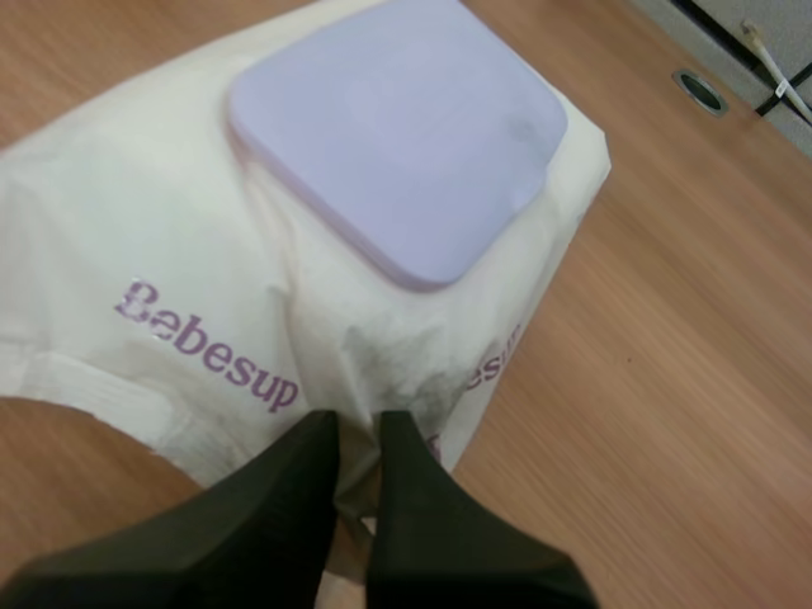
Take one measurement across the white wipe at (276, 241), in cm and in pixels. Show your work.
True size ≈ 13.6 cm
Opposite edges: (51, 125), (507, 362)
Apparent size = sqrt((507 - 51)^2 + (362 - 125)^2) = 514 px
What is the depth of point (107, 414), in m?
0.113
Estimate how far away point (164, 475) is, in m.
0.128
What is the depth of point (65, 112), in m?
0.170
